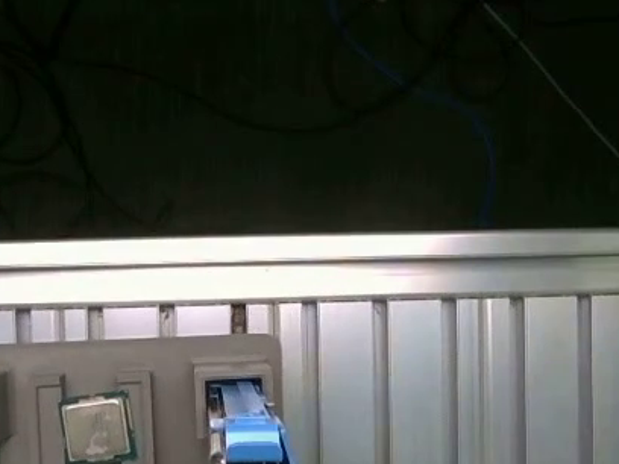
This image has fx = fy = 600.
Question: Is the processor chip over 5 cm wide?
(A) Yes
(B) No
Answer: B

Question: Would a person carrying the processor chip over to the disk have to move it toward the right or the left side of the photo?
(A) left
(B) right
Answer: B

Question: To be at the disk, must the processor chip go farther from the camera or closer to it?
(A) farther
(B) closer
Answer: B

